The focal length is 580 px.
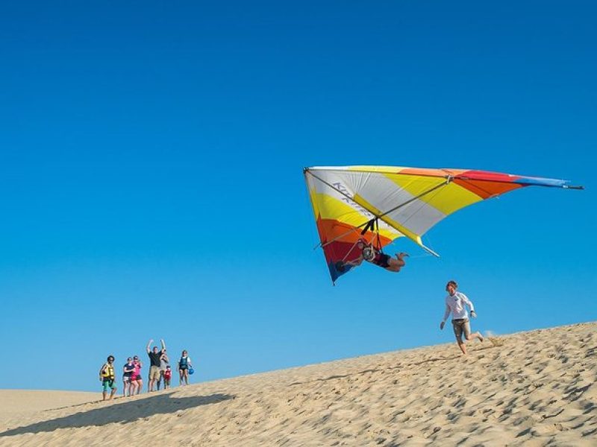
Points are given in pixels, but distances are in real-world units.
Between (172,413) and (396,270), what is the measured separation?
19.3 ft

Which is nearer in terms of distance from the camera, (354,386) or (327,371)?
(354,386)

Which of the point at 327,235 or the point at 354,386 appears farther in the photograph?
the point at 327,235

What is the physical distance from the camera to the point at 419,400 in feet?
29.8

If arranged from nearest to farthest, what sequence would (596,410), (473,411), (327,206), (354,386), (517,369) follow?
(596,410) < (473,411) < (517,369) < (354,386) < (327,206)

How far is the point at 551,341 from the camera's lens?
1153cm

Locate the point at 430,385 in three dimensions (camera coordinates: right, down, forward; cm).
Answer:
(225, 275, 984)

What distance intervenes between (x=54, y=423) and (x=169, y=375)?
5.53 metres

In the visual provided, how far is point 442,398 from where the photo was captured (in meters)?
8.84

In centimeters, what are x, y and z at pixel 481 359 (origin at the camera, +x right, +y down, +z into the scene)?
(349, 260, 1106)

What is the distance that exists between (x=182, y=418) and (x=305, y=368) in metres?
7.42

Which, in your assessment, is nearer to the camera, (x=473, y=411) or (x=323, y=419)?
(x=473, y=411)

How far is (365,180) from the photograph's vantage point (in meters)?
12.4

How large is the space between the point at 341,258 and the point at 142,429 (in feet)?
19.6

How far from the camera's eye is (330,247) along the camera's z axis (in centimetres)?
1444

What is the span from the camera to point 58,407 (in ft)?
71.9

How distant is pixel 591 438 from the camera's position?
5.59 m

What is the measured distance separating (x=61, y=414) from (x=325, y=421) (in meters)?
11.1

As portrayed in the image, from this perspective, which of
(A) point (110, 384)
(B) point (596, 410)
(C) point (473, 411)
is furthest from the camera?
(A) point (110, 384)

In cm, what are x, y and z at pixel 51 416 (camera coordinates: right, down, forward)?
(-734, 574, 1720)

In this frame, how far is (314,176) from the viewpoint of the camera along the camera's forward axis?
1285 centimetres

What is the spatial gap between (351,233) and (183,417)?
5.73 metres

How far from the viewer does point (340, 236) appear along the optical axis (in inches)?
555
